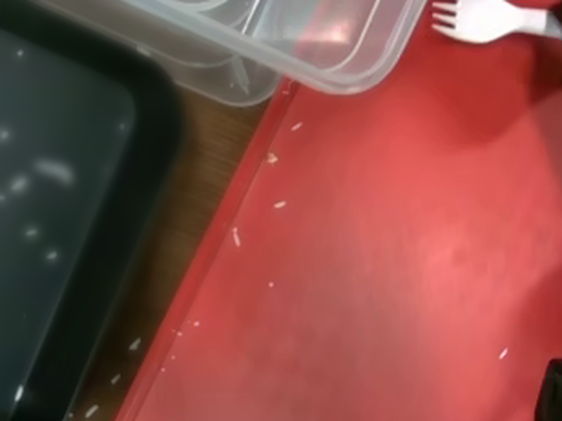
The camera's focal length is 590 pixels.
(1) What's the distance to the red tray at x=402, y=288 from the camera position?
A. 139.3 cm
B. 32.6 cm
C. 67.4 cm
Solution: B
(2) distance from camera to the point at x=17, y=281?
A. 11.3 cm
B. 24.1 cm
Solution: B
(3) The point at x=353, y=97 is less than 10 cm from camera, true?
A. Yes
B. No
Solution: B
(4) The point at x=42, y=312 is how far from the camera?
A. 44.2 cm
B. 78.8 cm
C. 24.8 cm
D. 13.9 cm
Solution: C
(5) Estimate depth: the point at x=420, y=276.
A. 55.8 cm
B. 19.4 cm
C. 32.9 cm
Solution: C
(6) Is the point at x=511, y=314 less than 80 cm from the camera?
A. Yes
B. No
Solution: A
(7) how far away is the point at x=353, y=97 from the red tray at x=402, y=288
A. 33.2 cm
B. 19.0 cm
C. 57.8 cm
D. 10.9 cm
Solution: D
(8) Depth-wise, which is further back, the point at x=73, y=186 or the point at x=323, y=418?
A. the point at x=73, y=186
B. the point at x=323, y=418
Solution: B
